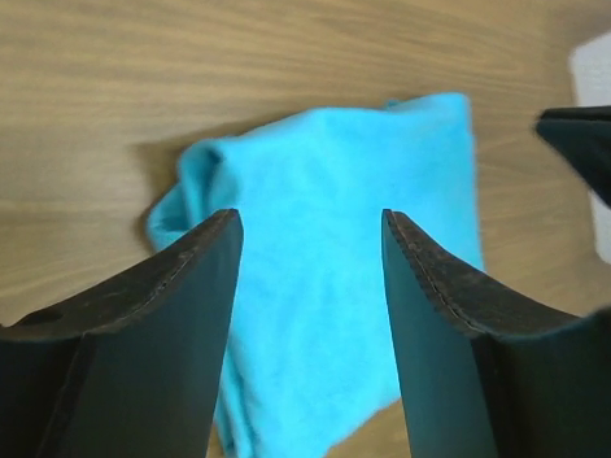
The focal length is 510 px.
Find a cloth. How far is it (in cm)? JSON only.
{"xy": [310, 179], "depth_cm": 33.7}
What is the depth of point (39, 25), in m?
0.240
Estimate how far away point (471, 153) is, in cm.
44.3
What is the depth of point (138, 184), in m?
0.269
